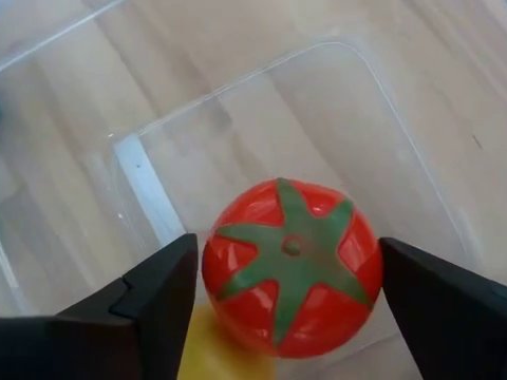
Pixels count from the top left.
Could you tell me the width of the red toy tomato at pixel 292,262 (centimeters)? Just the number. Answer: 4.7
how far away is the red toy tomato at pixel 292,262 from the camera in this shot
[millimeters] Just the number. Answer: 88
